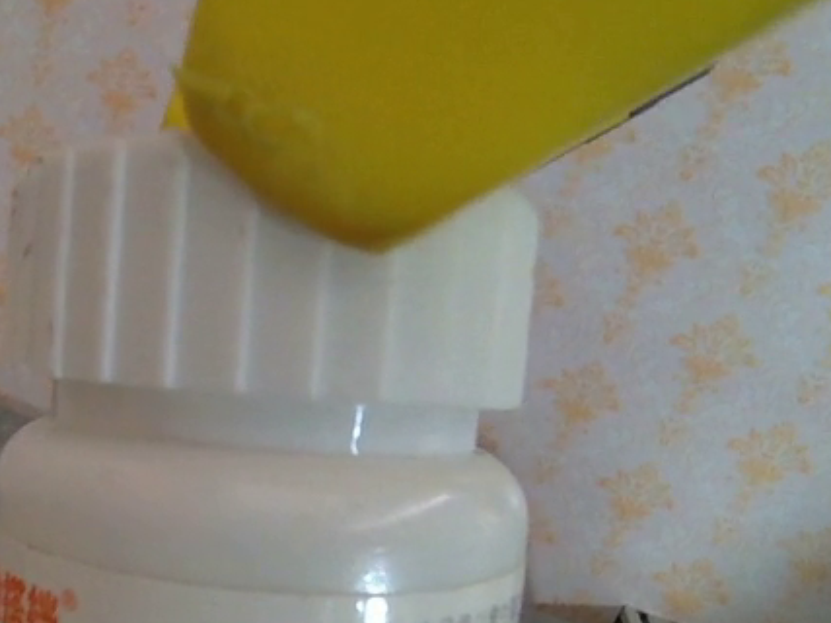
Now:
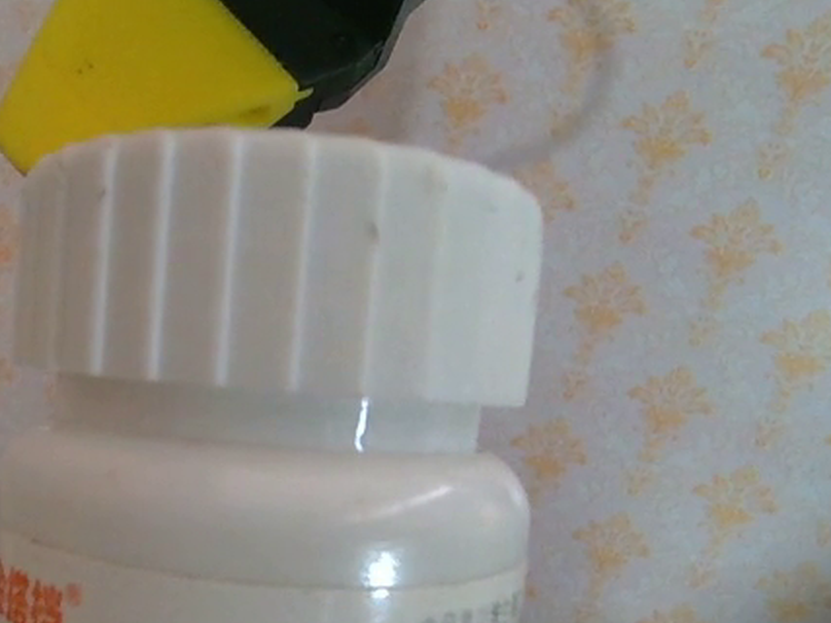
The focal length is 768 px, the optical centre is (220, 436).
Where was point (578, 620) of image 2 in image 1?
[595, 568]
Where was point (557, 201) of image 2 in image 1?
[617, 132]
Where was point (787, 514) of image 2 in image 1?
[821, 475]
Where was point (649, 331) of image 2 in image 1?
[699, 277]
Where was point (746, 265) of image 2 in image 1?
[811, 211]
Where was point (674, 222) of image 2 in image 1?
[740, 161]
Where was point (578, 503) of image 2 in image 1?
[607, 450]
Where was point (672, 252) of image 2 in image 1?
[734, 193]
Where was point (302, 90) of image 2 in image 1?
moved
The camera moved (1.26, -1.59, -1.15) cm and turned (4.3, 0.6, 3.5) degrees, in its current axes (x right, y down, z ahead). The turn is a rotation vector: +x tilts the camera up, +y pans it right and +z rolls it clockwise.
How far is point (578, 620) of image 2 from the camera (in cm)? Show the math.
Match in image 1: (595, 568)
Lens distortion: small
With the camera's turn undone = (595, 568) rotated by (-4.3, -0.6, -3.5) degrees = (600, 604)
Disparity in x = 600 - 578 = 22 px
Pixels from centre = 600 - 220 = 380 px
Depth = (focal length * move right - pixels from centre * move ahead) / disparity = (768 * 1.26 - 380 * (-1.15)) / 22 = (967.68 - (-437)) / 22 = 1404.68 / 22 = 63.8 cm
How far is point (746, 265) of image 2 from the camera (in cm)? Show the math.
Match in image 1: (811, 211)
Lens distortion: too large to triangulate
Depth by eye ≈ 54.6 cm
